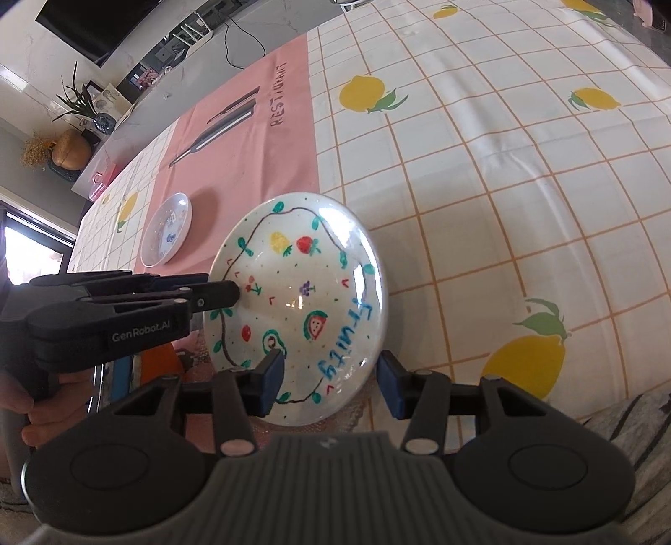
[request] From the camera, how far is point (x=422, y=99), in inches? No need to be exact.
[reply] 9 inches
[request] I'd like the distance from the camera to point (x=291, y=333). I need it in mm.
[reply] 174 millimeters
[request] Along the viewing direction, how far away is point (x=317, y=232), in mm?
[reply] 176 millimeters
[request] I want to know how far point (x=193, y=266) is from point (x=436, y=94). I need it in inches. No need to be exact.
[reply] 11 inches
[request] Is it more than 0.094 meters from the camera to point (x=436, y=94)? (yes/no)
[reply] Yes
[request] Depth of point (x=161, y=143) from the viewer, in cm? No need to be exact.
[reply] 50 centimeters
